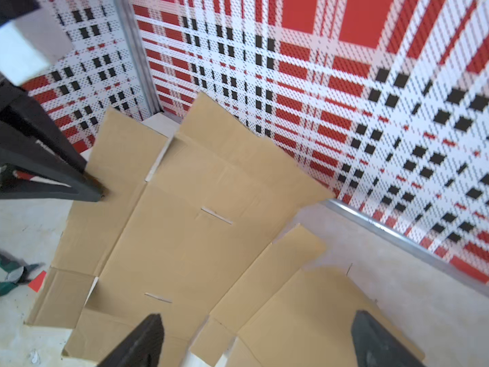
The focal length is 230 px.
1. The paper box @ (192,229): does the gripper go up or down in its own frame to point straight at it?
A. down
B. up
A
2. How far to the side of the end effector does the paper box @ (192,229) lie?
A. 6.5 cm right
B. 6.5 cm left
B
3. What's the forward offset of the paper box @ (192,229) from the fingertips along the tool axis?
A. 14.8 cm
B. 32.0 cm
A
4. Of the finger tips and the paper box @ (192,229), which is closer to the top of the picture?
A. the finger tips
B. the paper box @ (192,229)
B
